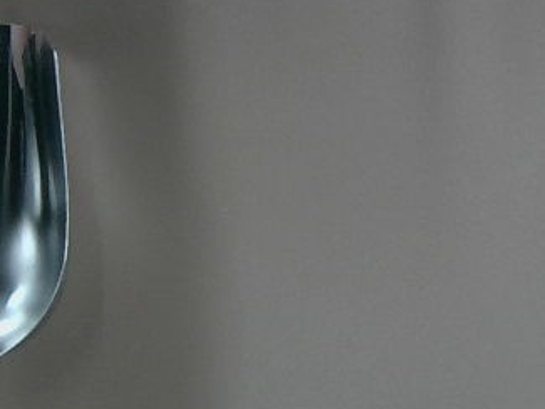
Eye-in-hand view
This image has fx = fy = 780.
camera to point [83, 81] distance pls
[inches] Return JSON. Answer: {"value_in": 14.0}
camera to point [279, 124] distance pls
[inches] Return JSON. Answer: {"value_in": 13.7}
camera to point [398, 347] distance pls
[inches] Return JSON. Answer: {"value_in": 13.9}
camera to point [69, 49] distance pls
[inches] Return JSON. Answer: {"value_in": 13.9}
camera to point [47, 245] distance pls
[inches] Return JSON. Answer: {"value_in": 13.0}
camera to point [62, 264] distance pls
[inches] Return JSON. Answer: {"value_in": 13.0}
